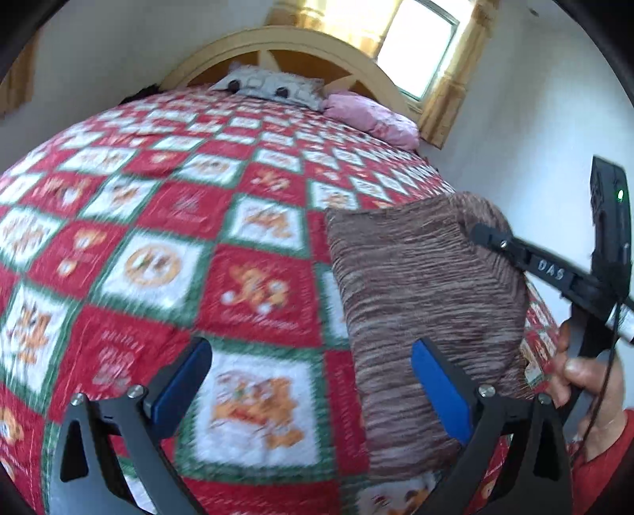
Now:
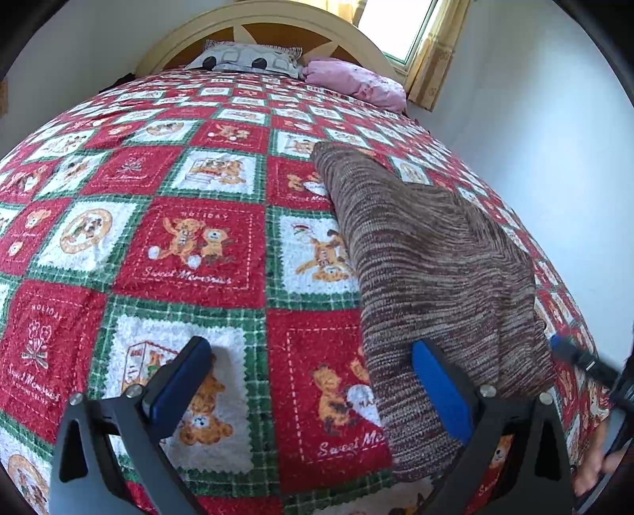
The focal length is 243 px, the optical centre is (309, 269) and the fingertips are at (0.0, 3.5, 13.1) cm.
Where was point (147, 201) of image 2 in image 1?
[211, 247]
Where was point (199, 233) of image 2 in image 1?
[264, 283]
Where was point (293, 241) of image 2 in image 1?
[336, 294]
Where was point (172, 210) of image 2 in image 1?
[236, 259]
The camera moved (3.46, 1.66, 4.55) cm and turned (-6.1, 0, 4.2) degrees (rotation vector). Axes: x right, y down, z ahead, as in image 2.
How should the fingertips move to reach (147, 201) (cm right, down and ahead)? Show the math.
Same point in image 1: (211, 247)
Lens distortion: too large to triangulate
Estimated depth ~ 14.5 cm
Right of the camera ~ -12.0 cm
Down from the camera ~ -5.0 cm
From the fingertips = (right, down, depth) - fingertips = (-12.0, -5.0, 14.5) - (0.0, 3.5, 13.1) = (-12.0, -8.5, 1.4) cm
Would closing now pinch that exact spot? no
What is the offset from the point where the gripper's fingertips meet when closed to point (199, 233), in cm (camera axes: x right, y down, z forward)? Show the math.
Same point in image 1: (264, 283)
Lens distortion: too large to triangulate
Estimated depth ~ 14.1 cm
Right of the camera ~ -7.0 cm
Down from the camera ~ -2.3 cm
From the fingertips = (right, down, depth) - fingertips = (-7.0, -2.3, 14.1) - (0.0, 3.5, 13.1) = (-7.0, -5.8, 1.0) cm
Would closing now pinch that exact spot? no
